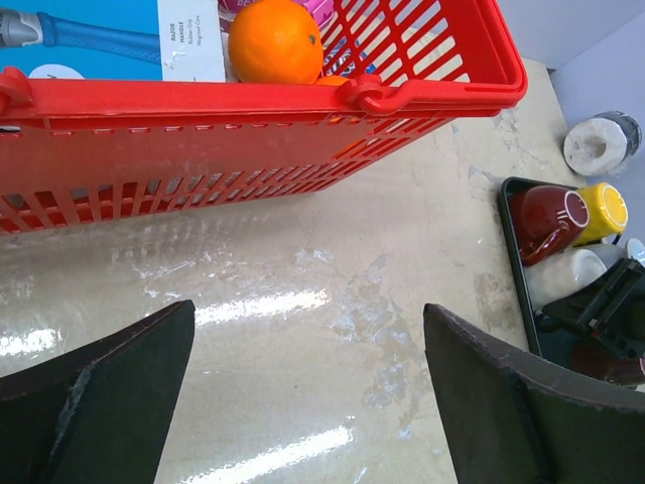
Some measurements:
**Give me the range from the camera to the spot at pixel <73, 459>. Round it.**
8 cm.

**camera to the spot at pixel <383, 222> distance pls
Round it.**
49 cm.

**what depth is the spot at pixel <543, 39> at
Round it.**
73 cm.

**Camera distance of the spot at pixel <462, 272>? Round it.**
53 cm.

